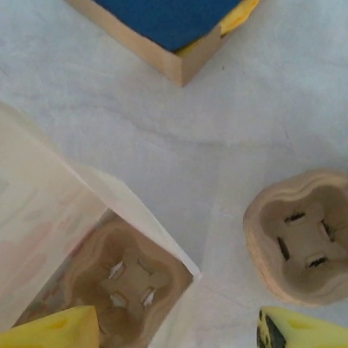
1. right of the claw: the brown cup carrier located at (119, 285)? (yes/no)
No.
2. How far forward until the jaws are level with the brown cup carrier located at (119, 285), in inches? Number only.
7.4
